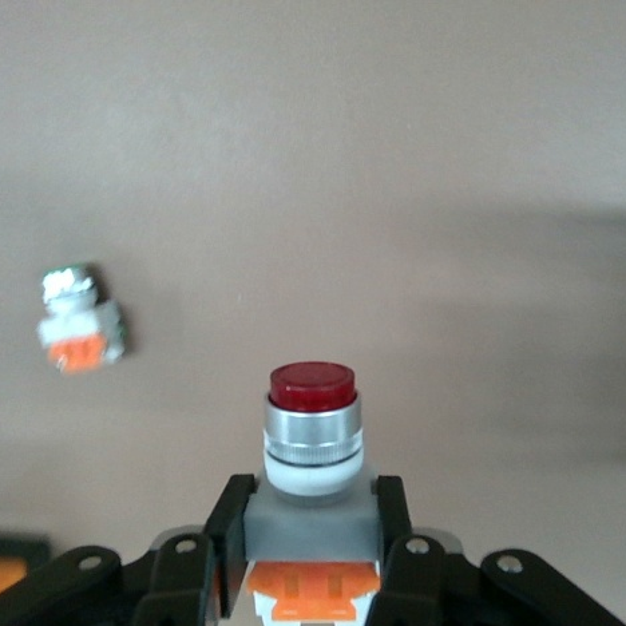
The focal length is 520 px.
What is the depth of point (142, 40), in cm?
29.3
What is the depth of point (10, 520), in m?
0.389
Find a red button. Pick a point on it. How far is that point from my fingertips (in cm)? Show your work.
Where the fingertips would meet: pixel (314, 522), depth ≈ 16.4 cm
Red button: pixel (308, 387), depth ≈ 13.5 cm
Ahead = object depth - fingertip depth = 13.5 - 16.4 = -2.9 cm
Right of the fingertips ≈ 0.0 cm
Down from the fingertips ≈ -4.7 cm
Distance = √(ahead² + right² + down²) = √((-2.9)² + 0.0² + (-4.7)²) = 5.5 cm
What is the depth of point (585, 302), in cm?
32.6
